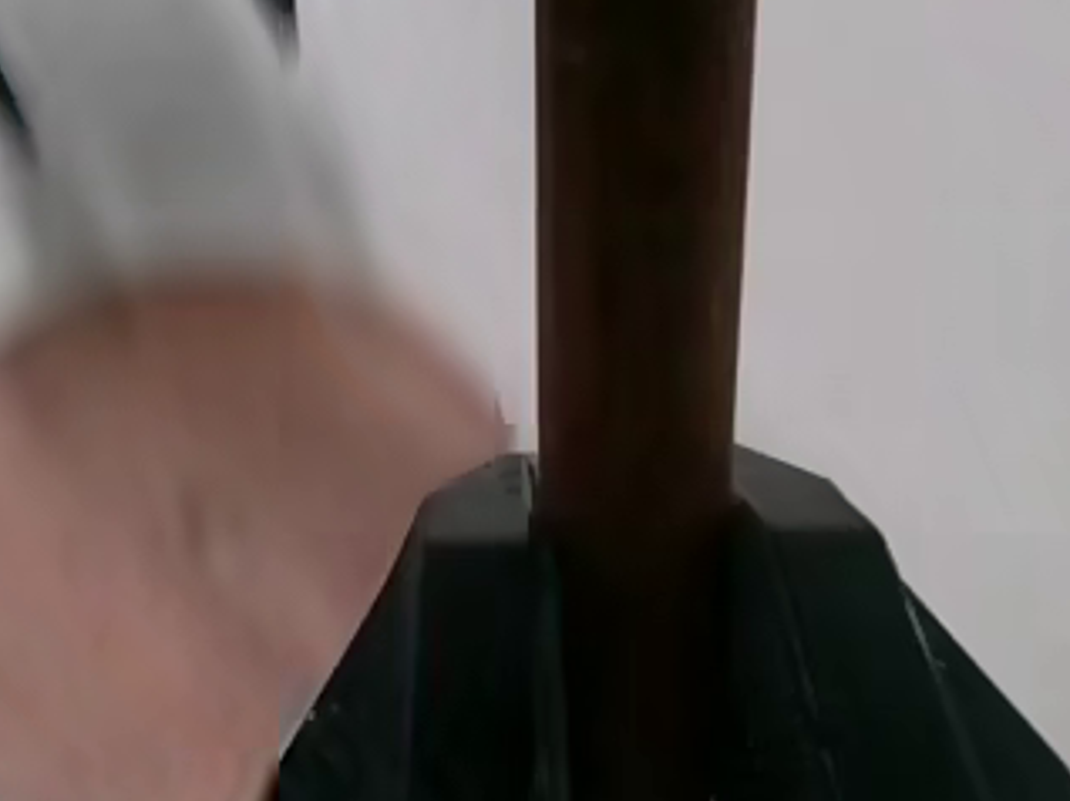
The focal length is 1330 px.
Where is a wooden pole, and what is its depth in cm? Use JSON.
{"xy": [654, 68], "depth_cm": 7.3}
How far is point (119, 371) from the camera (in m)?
0.299
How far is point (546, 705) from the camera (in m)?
0.068
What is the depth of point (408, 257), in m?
0.343
